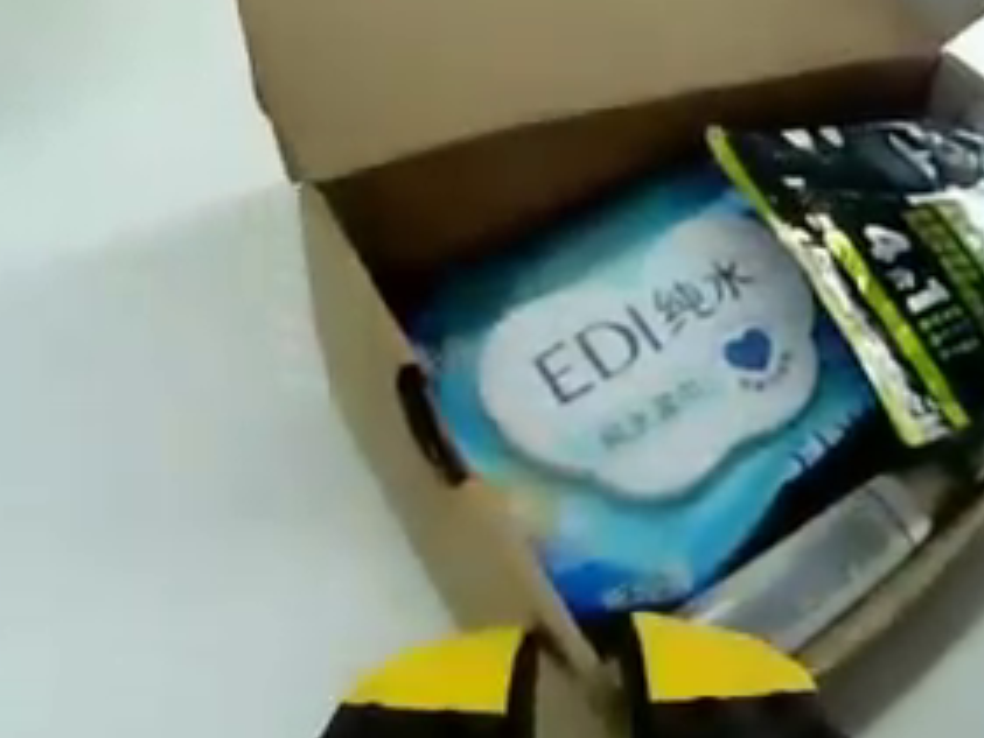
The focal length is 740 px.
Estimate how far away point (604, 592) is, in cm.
18.2
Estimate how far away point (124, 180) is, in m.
0.289
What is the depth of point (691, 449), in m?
0.205
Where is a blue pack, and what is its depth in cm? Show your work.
Pixel: (642, 372)
Opposite edges: (541, 238), (757, 539)
Apparent size = sqrt((757 - 541)^2 + (539 - 238)^2) = 370 px
Actual size ≈ 11.4 cm
Distance = focal length * actual size / apparent size = 740 * 11.4 / 370 = 22.8 cm
